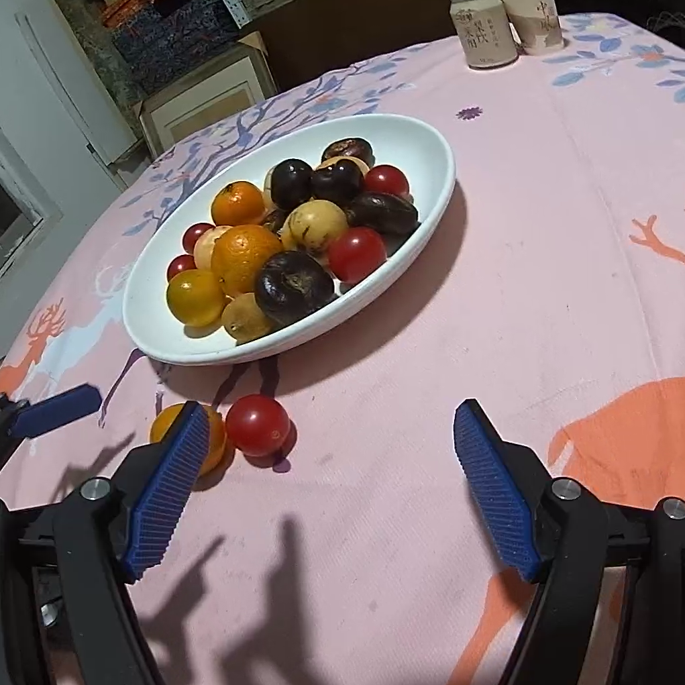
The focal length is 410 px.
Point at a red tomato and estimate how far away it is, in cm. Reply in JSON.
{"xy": [355, 255], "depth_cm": 20.7}
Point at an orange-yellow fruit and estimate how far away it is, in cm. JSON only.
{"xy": [243, 249], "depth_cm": 22.5}
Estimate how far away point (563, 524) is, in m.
0.064
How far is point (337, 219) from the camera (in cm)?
22.7
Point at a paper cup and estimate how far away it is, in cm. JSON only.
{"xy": [530, 4], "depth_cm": 33.4}
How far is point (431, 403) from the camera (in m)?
0.169
